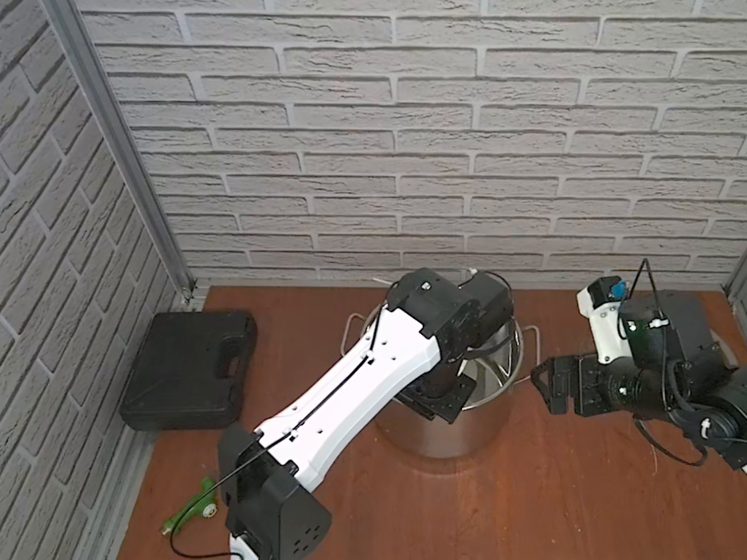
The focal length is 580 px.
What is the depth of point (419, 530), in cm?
90.2
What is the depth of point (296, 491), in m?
0.47
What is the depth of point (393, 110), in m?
0.97
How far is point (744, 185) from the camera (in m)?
1.07
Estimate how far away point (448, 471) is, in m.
0.96
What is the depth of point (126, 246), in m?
1.04
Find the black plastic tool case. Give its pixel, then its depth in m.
(189, 373), 1.012 m
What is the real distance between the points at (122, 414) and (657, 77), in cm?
103.6
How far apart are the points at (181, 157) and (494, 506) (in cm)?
81.7
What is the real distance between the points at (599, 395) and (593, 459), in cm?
39.5
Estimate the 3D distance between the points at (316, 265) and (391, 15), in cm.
53.7
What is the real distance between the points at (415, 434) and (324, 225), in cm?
46.4
